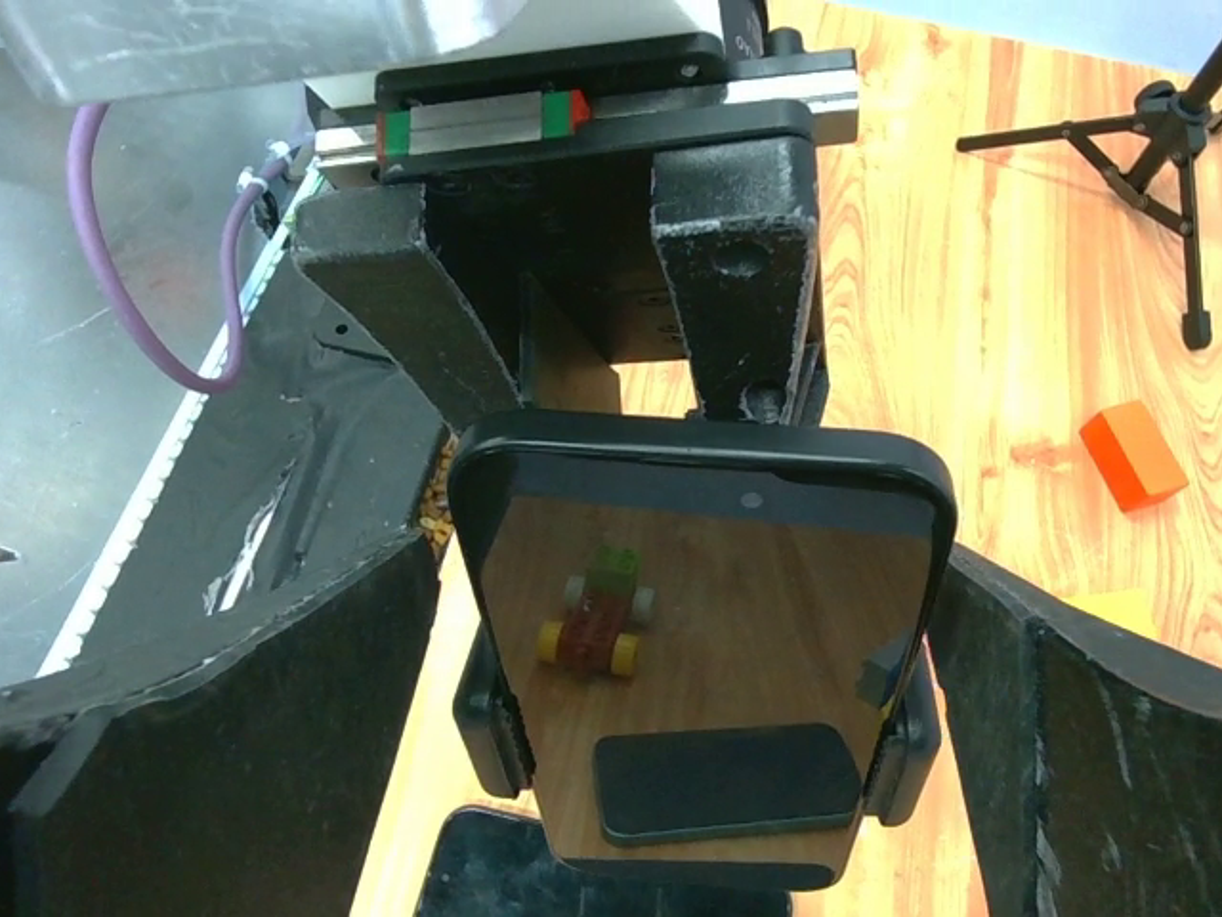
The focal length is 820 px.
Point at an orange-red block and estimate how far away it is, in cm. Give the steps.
Location: (1125, 444)
Opposite edges: (1105, 409), (1158, 501)
Span in the image = √((1158 - 1105)² + (501 - 409)²) = 106 px
Physical span ≈ 5.3 cm
Depth = focal length × physical span / span in the image = 820 × 5.3 / 106 = 41.0 cm
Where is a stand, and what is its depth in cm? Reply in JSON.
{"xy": [1175, 119], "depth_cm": 44.6}
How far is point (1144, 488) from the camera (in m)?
0.40
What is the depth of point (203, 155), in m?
0.47
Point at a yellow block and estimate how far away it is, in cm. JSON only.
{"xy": [1125, 602], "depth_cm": 38.9}
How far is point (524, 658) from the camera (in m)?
0.13
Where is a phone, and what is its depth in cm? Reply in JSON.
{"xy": [709, 558], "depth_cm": 11.7}
